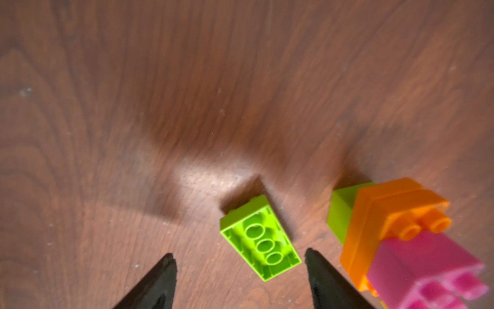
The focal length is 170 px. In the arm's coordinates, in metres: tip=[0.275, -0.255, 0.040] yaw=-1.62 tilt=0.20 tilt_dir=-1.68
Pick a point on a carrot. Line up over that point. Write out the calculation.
Carrot: pixel (400, 235)
Going straight down, the gripper lands at: (238, 231)
Offset right in the image ≈ 0.072 m
Offset up in the image ≈ 0.021 m (measured parallel to the ground, though from here the point appears below the landing spot)
Image right, in the arm's axes = (cos(yaw), sin(yaw)) = (cos(-1.62), sin(-1.62)) = (-0.049, -0.999)
Image up, in the arm's axes = (-sin(yaw), cos(yaw)) = (0.999, -0.049)
Move = offset right × image right + offset up × image up = 0.072 × (-0.049, -0.999) + 0.021 × (0.999, -0.049) = (0.017, -0.073) m
Target = tip + move = (0.275, -0.255) + (0.017, -0.073) = (0.292, -0.328) m
Length of the move = √(0.017² + (-0.073)²) = 0.075 m
Already lined up (within 0.02 m)? 0.075 ≥ 0.02, so no
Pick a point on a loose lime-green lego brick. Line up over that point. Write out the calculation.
Loose lime-green lego brick: pixel (260, 237)
Going straight down, the gripper lands at: (238, 231)
Offset right in the image ≈ 0.016 m
Offset up in the image ≈ -0.010 m
Image right, in the arm's axes = (cos(yaw), sin(yaw)) = (cos(-1.62), sin(-1.62)) = (-0.049, -0.999)
Image up, in the arm's axes = (-sin(yaw), cos(yaw)) = (0.999, -0.049)
Move = offset right × image right + offset up × image up = 0.016 × (-0.049, -0.999) + (-0.010) × (0.999, -0.049) = (-0.011, -0.015) m
Target = tip + move = (0.275, -0.255) + (-0.011, -0.015) = (0.264, -0.270) m
Length of the move = √((-0.011)² + (-0.015)²) = 0.019 m
Already lined up (within 0.02 m)? 0.019 < 0.02, so yes
